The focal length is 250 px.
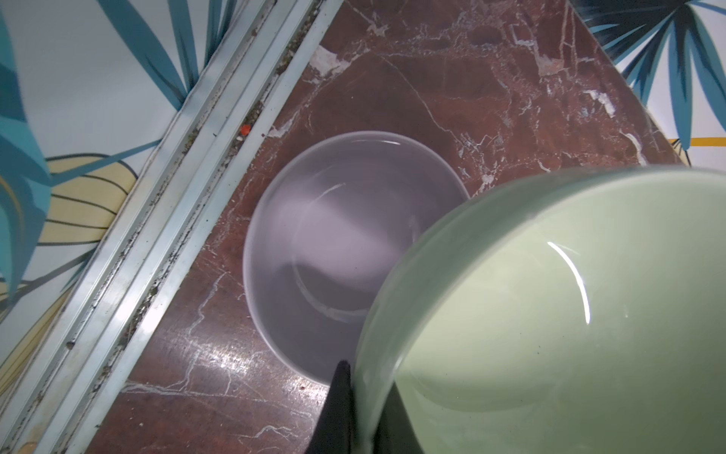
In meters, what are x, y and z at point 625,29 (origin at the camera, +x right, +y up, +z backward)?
(0.295, 0.206, -0.286)

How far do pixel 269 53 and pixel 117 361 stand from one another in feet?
0.843

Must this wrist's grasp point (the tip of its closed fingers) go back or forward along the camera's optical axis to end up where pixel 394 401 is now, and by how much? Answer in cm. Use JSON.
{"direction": "back", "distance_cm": 2.2}

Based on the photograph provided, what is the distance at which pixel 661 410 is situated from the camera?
0.369 ft

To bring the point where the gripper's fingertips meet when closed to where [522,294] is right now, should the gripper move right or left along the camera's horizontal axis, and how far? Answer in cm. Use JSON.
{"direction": "right", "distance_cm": 8.1}

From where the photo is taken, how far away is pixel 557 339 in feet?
0.434

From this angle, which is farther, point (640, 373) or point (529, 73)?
point (529, 73)

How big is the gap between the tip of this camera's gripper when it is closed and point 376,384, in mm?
31

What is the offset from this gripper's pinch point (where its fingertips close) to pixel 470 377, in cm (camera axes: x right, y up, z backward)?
(5.8, -2.4, -4.1)

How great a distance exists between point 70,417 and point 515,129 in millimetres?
450

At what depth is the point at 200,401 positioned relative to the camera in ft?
0.659

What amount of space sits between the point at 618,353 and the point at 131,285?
1.067 ft

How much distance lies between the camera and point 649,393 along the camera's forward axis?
4.54 inches

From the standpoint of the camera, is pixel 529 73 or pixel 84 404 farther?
pixel 529 73

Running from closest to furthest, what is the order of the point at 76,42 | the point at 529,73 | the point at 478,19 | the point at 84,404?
the point at 76,42 < the point at 84,404 < the point at 478,19 < the point at 529,73

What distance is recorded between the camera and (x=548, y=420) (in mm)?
132

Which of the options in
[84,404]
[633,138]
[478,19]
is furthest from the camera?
[633,138]

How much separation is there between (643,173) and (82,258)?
0.326 metres

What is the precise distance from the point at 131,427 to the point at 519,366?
10.60 inches

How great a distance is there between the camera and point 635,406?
11.8 centimetres

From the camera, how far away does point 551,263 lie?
0.122m

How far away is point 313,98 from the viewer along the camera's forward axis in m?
0.204

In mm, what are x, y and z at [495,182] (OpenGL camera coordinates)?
(137, 41, -263)

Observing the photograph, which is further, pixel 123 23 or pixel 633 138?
pixel 633 138

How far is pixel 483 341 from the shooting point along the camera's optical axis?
0.133m

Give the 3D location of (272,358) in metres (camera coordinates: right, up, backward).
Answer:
(-0.076, -0.105, -0.215)

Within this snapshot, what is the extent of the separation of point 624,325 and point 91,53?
28.3cm
